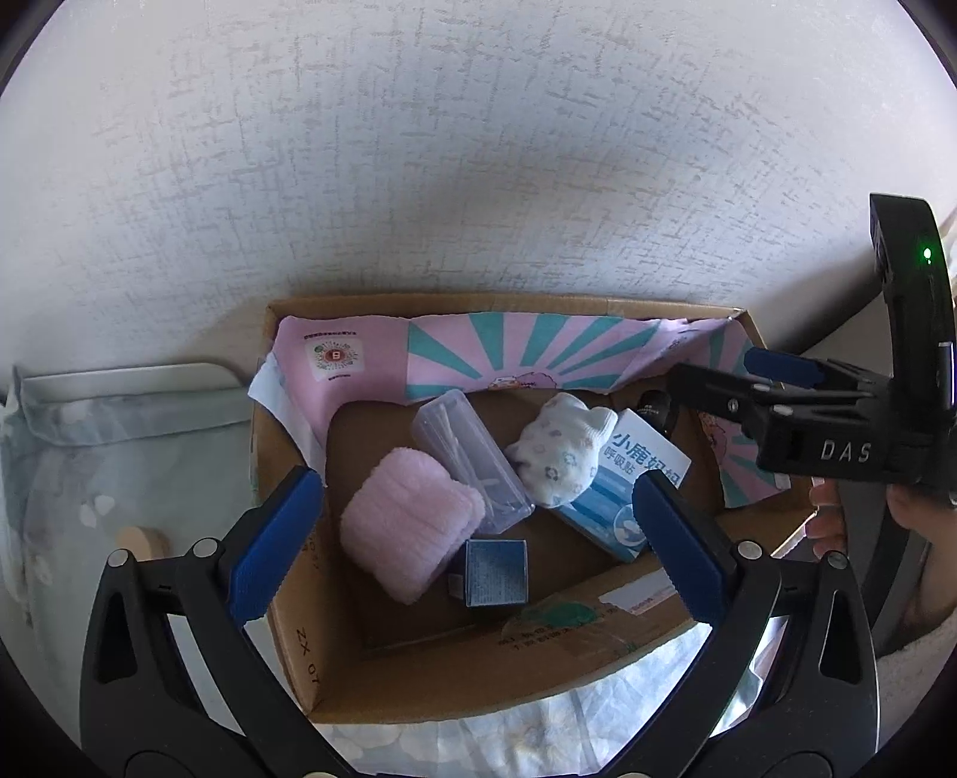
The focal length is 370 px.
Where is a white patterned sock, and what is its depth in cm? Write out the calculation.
Position in the image: (563, 455)
Edge pixels: (532, 421), (595, 476)
Size in the image = sqrt((595 - 532)^2 + (476 - 421)^2) = 84 px
Physical size: about 4.5 cm
Depth = focal length * physical size / size in the image = 370 * 4.5 / 84 = 19.8 cm
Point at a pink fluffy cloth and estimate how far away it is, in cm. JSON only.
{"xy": [407, 539], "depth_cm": 15.8}
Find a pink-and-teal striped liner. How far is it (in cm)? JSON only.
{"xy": [527, 359], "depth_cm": 21.3}
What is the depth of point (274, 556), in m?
0.075
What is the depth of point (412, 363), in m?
0.193
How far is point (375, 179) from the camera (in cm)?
11.3
